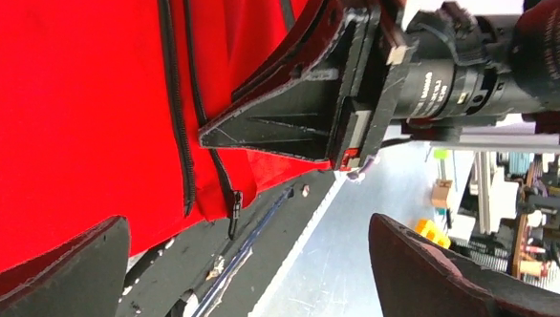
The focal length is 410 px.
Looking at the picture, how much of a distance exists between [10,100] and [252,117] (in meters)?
0.123

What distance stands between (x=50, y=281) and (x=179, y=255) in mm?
200

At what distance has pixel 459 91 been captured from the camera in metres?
0.224

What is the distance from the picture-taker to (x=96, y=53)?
22.1 centimetres

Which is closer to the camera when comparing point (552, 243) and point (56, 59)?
point (56, 59)

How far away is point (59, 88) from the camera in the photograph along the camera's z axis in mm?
204

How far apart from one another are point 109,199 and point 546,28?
0.233 m

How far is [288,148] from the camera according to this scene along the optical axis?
253 mm

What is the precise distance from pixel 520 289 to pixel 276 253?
303mm

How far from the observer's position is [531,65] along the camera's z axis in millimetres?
203

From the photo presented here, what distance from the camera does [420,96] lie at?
0.223 metres

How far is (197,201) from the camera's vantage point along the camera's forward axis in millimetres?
286

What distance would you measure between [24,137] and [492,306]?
0.660 feet

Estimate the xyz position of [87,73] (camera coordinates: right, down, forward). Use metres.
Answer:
(-0.104, -0.046, 0.217)

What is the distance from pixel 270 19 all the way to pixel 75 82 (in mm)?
165

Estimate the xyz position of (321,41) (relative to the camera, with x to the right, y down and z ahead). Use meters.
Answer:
(0.020, -0.057, 0.204)

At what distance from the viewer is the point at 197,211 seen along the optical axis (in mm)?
288

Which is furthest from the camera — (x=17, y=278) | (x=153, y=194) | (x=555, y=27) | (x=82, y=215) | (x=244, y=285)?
(x=244, y=285)

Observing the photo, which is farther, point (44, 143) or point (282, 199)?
point (282, 199)

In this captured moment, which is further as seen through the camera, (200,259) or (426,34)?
(200,259)

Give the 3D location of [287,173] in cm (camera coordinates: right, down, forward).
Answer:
(0.5, 1.3, 36.0)

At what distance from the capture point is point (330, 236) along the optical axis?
1.535 ft

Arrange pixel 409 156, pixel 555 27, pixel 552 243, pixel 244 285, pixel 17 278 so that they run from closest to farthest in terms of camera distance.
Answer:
pixel 17 278
pixel 555 27
pixel 244 285
pixel 409 156
pixel 552 243
